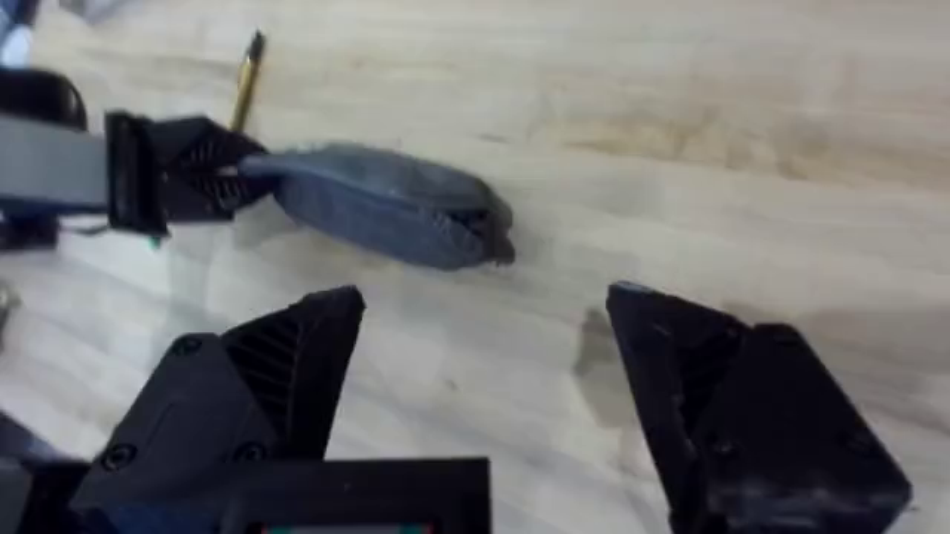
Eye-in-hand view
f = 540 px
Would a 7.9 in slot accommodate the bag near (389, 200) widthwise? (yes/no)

yes

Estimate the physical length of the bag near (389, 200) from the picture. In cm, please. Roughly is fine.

23

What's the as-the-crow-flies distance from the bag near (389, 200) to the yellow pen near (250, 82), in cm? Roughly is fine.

31

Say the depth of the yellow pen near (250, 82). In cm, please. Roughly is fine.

59

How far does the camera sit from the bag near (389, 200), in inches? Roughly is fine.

15

